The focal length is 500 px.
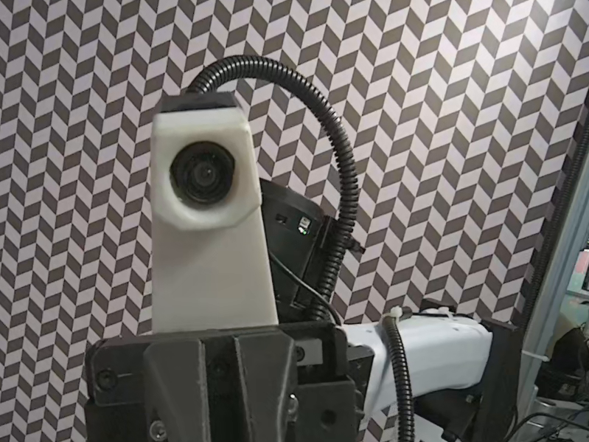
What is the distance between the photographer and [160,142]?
152 mm

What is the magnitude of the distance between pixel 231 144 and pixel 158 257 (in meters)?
0.05

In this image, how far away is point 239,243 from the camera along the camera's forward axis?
0.18 meters

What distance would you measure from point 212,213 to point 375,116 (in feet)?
1.94

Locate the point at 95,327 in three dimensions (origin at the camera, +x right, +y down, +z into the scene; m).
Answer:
(-0.303, 0.155, 0.712)

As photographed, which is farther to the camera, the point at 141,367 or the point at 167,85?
the point at 167,85

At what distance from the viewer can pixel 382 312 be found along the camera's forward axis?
729 millimetres

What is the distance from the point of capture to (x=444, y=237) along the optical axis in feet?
2.40

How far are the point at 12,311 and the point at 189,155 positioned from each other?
695 millimetres

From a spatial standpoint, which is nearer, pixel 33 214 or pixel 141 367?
pixel 141 367

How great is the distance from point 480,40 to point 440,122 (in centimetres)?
10.2

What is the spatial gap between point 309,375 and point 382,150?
56.6 cm

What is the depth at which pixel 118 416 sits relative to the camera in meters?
0.16

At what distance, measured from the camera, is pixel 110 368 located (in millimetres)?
164

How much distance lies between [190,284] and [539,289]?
65.3 cm

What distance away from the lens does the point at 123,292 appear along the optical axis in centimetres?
71.3

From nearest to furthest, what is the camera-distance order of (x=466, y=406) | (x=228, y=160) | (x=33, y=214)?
(x=228, y=160)
(x=466, y=406)
(x=33, y=214)

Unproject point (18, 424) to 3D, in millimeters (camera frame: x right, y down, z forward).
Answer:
(-442, 307, 706)

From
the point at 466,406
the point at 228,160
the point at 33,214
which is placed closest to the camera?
the point at 228,160

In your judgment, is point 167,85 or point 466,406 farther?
point 167,85

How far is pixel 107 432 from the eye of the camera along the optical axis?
0.16 metres

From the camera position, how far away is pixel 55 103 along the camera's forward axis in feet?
2.30

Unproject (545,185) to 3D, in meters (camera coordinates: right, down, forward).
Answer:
(0.329, -0.037, 0.736)
